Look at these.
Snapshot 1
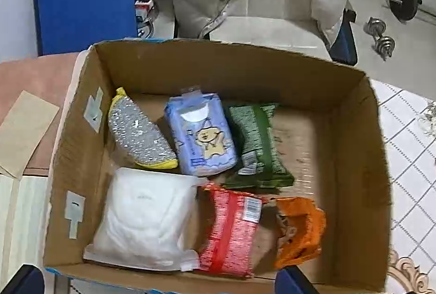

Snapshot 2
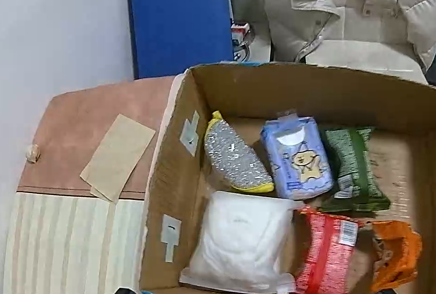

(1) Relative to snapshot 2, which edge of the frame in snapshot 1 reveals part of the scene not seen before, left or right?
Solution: Right
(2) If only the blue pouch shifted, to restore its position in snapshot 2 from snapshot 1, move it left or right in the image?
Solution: Right
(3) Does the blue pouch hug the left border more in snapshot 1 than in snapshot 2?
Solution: Yes
